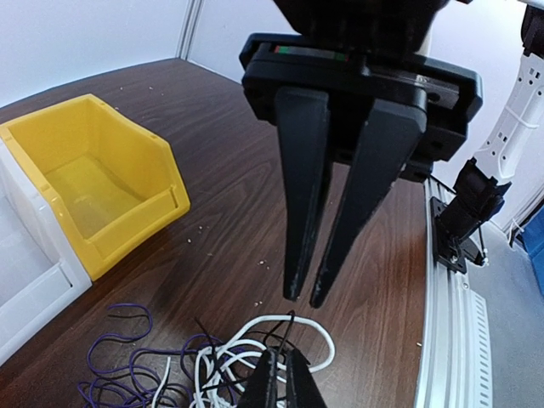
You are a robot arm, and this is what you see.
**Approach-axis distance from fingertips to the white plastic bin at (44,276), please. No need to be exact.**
5 centimeters or so.

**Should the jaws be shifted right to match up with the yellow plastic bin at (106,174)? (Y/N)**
N

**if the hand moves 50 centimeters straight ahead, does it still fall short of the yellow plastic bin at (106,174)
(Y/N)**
N

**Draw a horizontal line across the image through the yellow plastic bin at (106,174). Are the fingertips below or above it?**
In the image, the fingertips are below the yellow plastic bin at (106,174).

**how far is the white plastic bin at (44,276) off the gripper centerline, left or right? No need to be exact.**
It's 16 centimeters to the left.

